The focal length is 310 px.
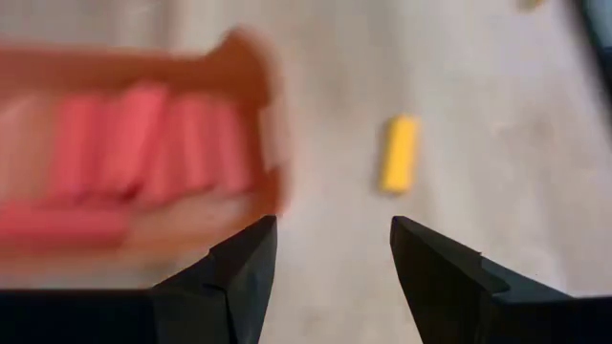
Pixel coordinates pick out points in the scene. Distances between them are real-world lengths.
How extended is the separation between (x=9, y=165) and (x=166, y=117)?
0.106m

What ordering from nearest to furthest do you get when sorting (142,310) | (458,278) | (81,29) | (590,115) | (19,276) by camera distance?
(142,310), (458,278), (19,276), (81,29), (590,115)

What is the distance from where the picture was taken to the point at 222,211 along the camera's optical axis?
0.239m

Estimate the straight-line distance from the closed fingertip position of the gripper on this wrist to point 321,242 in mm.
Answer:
154

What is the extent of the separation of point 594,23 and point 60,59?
63.3 centimetres

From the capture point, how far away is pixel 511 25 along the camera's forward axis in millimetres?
398

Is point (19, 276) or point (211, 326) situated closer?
point (211, 326)

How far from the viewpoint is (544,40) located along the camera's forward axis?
1.340 ft

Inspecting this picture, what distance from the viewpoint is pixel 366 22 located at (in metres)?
0.334

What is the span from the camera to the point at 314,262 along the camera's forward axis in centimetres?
25.2

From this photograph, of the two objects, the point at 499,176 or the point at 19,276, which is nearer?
the point at 19,276

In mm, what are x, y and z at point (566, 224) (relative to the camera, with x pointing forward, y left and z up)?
(336, -284, -55)

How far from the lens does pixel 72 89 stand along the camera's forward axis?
0.746ft

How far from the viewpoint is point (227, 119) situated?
249 millimetres

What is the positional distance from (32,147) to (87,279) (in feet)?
0.329

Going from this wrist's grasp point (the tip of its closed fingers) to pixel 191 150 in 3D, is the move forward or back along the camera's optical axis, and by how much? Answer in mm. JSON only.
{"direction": "forward", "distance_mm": 119}

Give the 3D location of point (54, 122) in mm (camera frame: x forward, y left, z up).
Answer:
(223, 185, 37)

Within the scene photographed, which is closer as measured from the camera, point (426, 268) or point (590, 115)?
point (426, 268)

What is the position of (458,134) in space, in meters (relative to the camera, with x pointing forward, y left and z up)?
(0.328, -0.160, 0.042)

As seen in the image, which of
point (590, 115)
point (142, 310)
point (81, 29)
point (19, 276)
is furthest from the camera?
point (590, 115)

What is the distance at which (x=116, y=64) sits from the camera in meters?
0.224

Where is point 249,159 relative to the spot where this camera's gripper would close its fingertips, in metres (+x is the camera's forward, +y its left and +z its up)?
(0.138, 0.058, 0.030)

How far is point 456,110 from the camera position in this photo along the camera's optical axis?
1.100 ft

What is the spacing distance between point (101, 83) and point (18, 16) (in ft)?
0.285

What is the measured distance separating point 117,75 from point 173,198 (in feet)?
0.336

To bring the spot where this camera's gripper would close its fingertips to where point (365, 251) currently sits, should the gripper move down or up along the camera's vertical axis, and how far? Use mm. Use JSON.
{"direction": "down", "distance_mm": 49}

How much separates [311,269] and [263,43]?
0.691 ft
